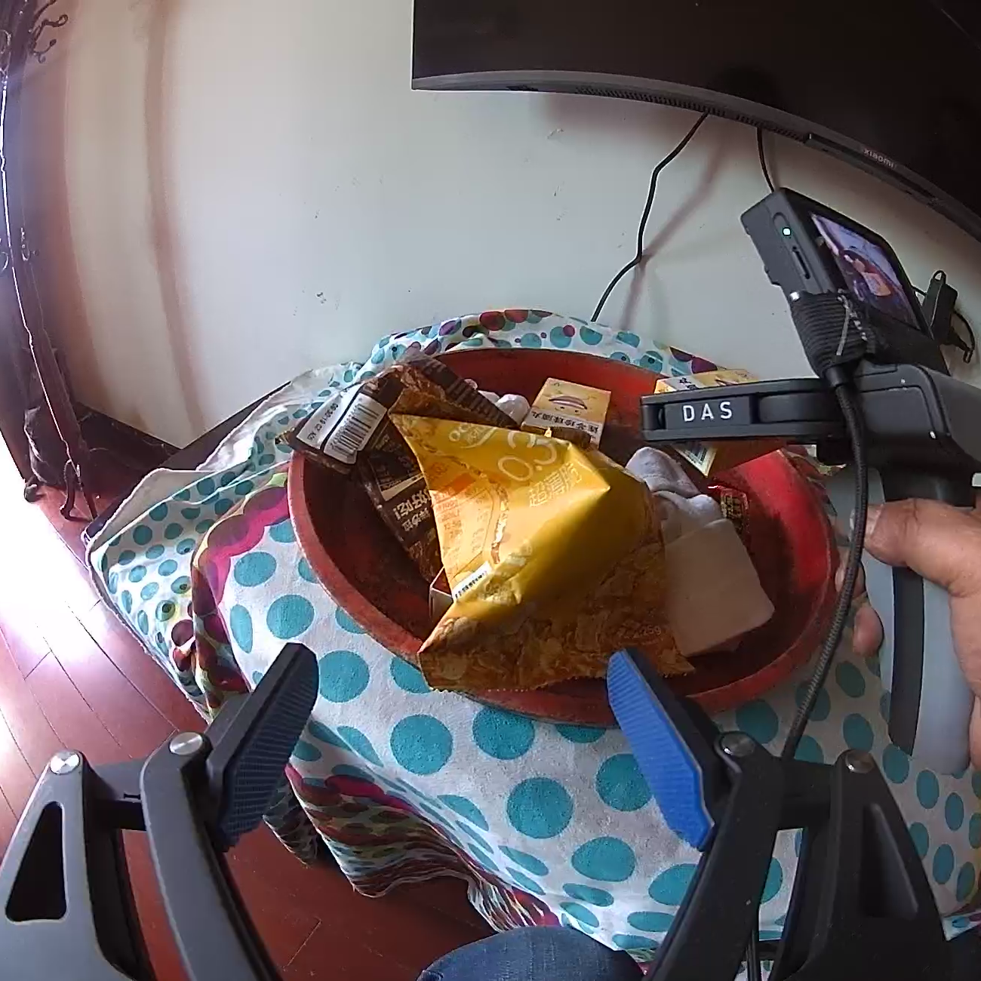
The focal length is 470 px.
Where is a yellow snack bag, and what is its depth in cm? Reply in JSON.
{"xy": [551, 539], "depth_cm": 13.4}
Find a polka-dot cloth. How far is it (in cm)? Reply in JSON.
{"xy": [416, 781], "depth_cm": 16.1}
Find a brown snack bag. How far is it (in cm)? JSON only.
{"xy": [349, 434], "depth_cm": 22.0}
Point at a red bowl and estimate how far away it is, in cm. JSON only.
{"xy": [354, 557], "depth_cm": 21.6}
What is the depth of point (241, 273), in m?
0.693
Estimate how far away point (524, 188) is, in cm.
45.5
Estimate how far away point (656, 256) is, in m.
0.446
